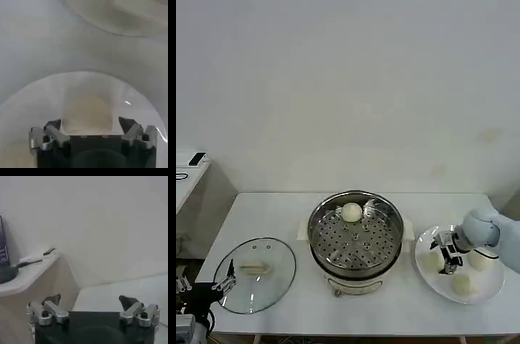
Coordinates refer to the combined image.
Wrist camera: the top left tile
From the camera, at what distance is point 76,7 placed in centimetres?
24.4

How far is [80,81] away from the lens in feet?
0.74

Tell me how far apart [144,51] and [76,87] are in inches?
5.76

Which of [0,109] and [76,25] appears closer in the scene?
[0,109]

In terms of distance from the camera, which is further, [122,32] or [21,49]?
[122,32]

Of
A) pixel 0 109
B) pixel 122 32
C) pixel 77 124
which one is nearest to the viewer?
pixel 0 109

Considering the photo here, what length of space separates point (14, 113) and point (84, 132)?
0.348ft

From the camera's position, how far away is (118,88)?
0.24 metres

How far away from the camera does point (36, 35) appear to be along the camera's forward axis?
22.8 cm

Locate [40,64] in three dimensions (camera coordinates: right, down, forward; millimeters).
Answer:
(-67, -30, 227)

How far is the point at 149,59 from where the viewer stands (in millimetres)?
274

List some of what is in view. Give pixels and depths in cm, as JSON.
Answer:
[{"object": "baozi", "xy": [87, 109], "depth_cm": 23.2}]

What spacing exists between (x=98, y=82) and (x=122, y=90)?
0.04 meters

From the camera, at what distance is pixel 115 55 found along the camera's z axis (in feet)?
0.85

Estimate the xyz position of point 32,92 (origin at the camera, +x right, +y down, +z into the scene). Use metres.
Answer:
(-0.073, 0.012, 0.208)

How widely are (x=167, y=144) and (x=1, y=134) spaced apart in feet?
0.89

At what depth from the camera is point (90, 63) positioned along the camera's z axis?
9.70 inches

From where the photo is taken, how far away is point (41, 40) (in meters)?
0.23
